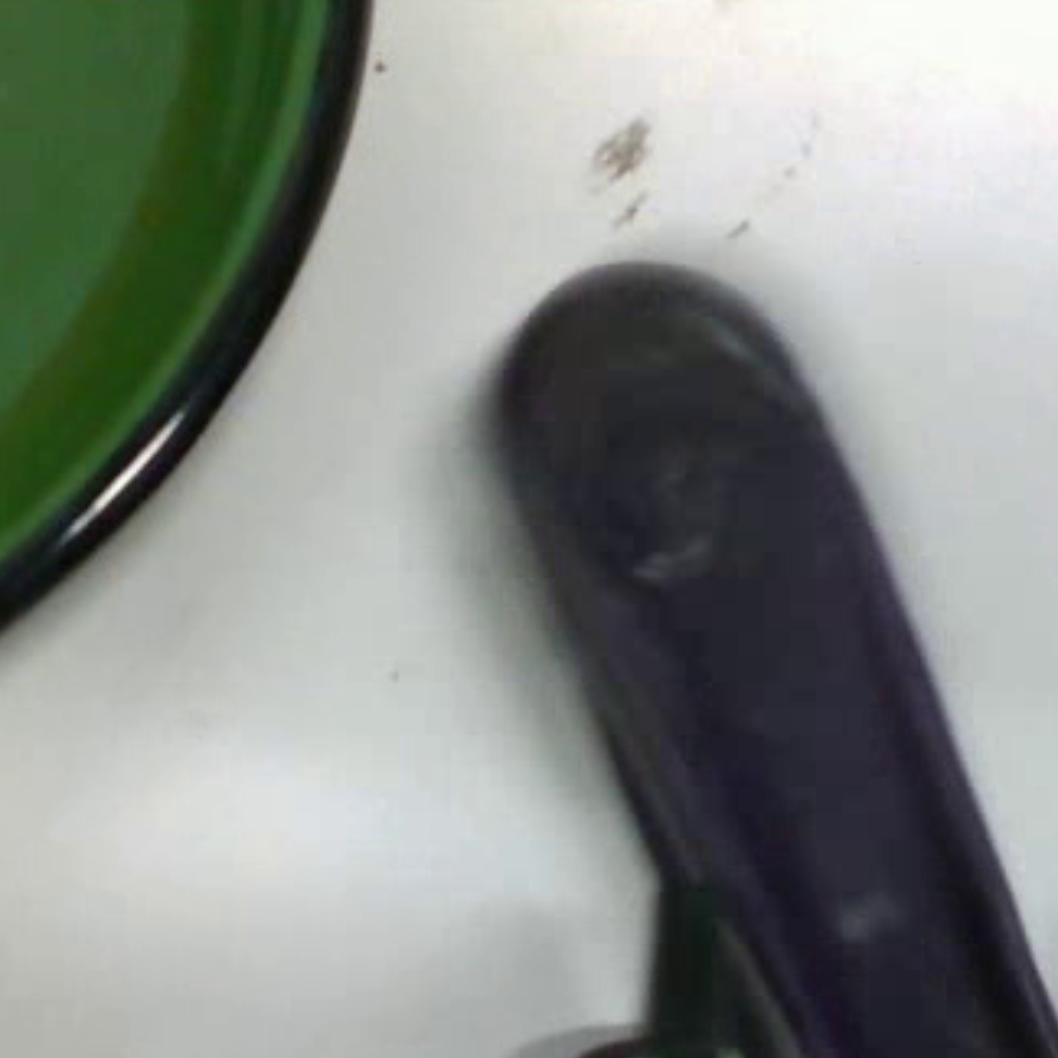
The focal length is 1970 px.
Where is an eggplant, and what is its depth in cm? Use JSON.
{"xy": [775, 739], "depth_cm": 23.5}
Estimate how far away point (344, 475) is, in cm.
25.3
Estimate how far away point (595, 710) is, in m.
0.244
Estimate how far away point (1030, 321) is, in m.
0.261
